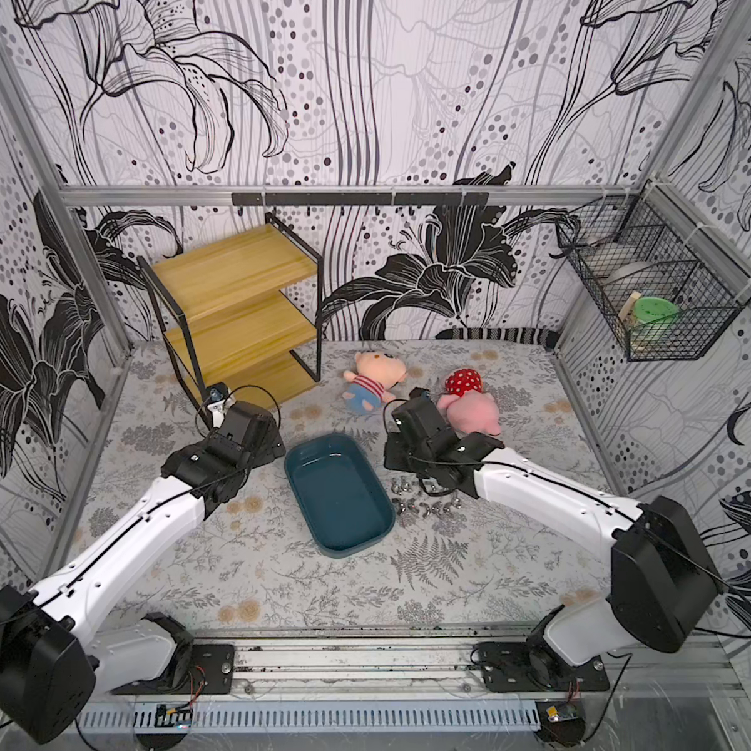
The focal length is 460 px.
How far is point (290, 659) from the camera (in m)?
0.771
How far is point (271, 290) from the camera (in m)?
0.856
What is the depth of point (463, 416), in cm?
100.2
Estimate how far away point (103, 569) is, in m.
0.446
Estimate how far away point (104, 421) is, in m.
1.130
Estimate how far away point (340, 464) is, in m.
1.000
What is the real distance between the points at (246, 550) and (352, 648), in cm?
25.8
